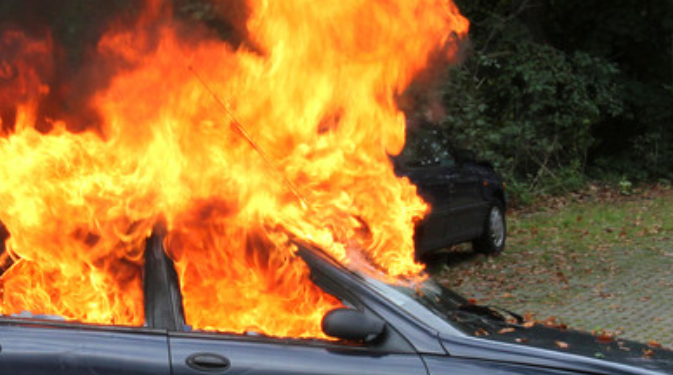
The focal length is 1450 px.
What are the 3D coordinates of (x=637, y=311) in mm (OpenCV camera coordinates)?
(2915, 1205, 14334)

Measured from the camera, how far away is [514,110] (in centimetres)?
2748

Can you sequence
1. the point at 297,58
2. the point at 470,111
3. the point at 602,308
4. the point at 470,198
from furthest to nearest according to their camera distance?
the point at 470,111 → the point at 470,198 → the point at 602,308 → the point at 297,58

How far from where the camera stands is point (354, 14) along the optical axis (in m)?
8.66

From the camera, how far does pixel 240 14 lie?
30.4 feet

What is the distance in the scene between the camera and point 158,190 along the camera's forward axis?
710 centimetres

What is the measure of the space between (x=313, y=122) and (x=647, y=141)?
72.8 ft

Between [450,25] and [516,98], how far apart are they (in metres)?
17.8

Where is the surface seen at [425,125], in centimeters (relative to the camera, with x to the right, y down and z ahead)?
(110, -76, 1817)

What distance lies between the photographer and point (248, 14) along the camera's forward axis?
903 centimetres

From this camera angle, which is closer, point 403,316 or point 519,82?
point 403,316

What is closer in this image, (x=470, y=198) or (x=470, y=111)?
(x=470, y=198)

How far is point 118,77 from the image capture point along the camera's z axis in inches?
335

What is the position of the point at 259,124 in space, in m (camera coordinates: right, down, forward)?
(-0.42, -0.34, 7.90)

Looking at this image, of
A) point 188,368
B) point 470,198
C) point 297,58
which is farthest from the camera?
point 470,198

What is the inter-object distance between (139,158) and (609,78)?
21.9 m

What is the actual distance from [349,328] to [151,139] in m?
1.60

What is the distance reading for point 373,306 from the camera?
6640mm

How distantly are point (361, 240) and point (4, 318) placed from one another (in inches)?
71.9

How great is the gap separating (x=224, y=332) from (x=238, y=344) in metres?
0.11

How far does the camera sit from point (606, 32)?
29184 millimetres

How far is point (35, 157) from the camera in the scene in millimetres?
7258
